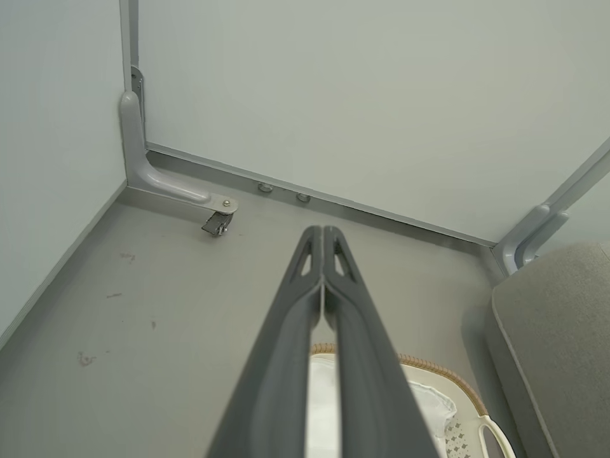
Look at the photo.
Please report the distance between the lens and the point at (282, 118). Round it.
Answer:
63 cm.
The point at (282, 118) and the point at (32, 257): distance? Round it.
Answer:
47 cm.
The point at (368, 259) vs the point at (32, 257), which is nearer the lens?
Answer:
The point at (32, 257).
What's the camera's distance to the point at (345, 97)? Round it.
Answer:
59 cm.
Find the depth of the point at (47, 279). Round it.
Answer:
42 cm.
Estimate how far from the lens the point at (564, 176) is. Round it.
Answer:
69 cm.
